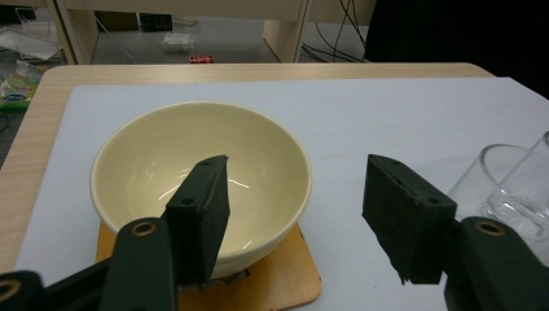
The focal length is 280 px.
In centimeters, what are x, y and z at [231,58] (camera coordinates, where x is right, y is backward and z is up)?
(-28.5, -188.1, 65.1)

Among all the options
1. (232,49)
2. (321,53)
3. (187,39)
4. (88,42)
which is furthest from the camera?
(321,53)

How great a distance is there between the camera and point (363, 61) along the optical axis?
2.182m

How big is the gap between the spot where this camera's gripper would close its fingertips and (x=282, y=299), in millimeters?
105

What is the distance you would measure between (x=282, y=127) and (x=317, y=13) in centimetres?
167.5

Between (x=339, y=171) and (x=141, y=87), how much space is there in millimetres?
240

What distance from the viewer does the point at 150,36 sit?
1925mm

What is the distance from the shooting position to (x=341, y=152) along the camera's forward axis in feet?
0.969

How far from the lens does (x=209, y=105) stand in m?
0.202

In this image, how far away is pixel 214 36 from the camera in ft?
6.903

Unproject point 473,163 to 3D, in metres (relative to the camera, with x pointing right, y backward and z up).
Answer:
(0.136, -0.189, -0.005)

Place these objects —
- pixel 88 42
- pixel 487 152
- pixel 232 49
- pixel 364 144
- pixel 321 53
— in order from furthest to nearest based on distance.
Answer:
pixel 321 53 > pixel 232 49 > pixel 88 42 > pixel 364 144 > pixel 487 152

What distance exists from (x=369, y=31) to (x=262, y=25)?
3.735ft

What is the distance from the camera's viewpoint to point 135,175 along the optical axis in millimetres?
180

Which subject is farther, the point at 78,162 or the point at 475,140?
the point at 475,140

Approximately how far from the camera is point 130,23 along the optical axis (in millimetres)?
1937

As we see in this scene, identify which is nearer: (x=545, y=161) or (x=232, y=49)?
(x=545, y=161)

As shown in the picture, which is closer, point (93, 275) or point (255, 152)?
point (93, 275)

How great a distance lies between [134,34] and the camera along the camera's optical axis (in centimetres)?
191.4

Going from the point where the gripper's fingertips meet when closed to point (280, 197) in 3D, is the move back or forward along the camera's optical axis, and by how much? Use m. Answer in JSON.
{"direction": "forward", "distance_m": 0.081}

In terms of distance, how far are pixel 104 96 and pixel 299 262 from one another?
0.264 m

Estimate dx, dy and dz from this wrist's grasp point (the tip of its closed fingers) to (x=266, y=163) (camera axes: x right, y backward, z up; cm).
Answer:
(-1.5, -9.6, 0.2)

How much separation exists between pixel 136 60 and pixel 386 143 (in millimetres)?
1738

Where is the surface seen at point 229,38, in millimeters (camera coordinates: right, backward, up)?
(-334, -2139, 900)

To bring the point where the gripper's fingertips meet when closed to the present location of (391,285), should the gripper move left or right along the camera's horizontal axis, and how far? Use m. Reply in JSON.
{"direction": "right", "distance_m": 0.075}

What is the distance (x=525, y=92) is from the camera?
494 millimetres

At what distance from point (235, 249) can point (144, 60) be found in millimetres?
1788
